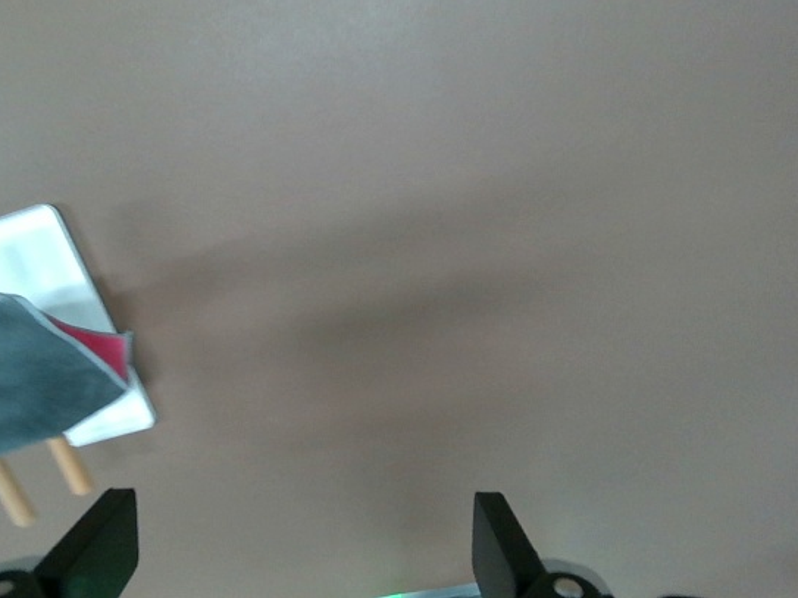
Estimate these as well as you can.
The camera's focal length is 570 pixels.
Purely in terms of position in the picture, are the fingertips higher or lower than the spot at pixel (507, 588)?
Higher.

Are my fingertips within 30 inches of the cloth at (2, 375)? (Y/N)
Y.

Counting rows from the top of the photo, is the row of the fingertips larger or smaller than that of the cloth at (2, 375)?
Larger.

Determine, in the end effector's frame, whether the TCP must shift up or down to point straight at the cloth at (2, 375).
Down.

